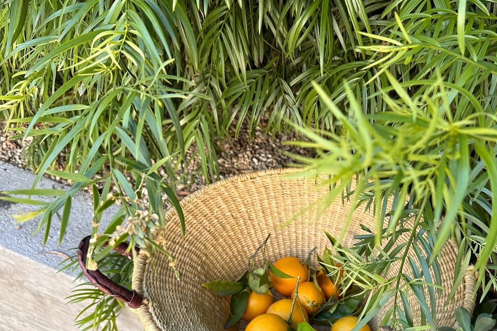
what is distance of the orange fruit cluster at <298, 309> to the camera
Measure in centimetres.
98.2 centimetres
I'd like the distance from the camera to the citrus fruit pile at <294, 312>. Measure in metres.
0.979 metres
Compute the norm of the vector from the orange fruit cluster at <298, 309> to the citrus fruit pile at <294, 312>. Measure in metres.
0.006 metres
